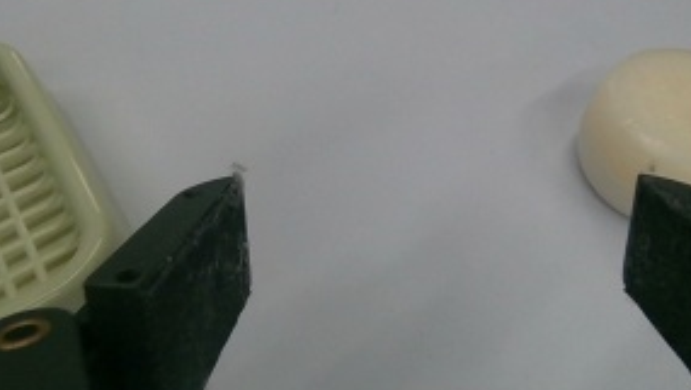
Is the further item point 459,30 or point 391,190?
point 459,30

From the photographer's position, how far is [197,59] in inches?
9.38

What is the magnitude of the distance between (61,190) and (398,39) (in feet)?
0.497

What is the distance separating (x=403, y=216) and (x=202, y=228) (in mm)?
115

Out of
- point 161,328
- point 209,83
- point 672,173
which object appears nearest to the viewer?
point 161,328

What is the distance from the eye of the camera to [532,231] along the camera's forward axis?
18.2cm

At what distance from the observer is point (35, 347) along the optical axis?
64 mm

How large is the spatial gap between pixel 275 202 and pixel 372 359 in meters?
0.067

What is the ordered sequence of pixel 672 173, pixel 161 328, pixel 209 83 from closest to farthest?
pixel 161 328
pixel 672 173
pixel 209 83

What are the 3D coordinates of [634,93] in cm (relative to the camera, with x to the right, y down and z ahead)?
(9.8, -3.5, 17.1)

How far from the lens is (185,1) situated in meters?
0.262

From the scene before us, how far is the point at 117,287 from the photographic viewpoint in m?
0.066

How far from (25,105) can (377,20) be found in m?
0.150

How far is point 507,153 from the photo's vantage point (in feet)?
0.663

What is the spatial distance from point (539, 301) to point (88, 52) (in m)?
0.218

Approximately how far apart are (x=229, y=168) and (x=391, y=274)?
7.5 cm

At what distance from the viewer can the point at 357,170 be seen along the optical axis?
20.0cm

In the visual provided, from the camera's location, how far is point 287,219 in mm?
189

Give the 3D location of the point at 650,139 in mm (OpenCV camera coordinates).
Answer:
(98, -18, 161)

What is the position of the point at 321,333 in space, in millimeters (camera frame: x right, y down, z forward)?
(-7, 43, 166)

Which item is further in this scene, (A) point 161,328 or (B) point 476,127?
(B) point 476,127

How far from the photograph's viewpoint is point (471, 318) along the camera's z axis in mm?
166

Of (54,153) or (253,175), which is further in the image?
(253,175)
